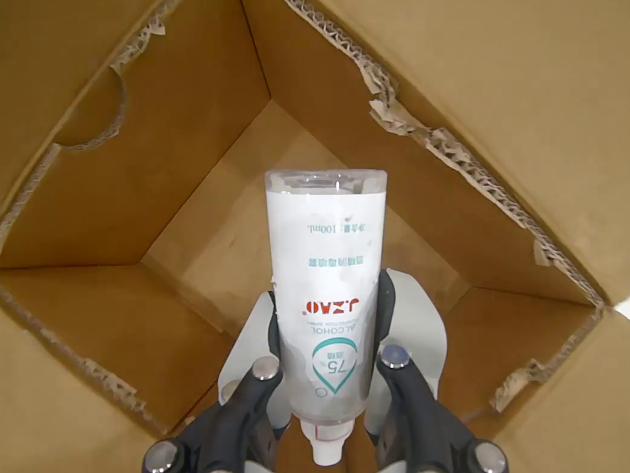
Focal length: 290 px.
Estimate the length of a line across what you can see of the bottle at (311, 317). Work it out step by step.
Real span ~ 3.2 cm
Opposite edges: (277, 318), (374, 316)
Apparent span = sqrt((374 - 277)**2 + (318 - 316)**2) = 97 px
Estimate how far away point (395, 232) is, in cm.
30.8
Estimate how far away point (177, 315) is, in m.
0.278
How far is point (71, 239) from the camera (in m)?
0.199
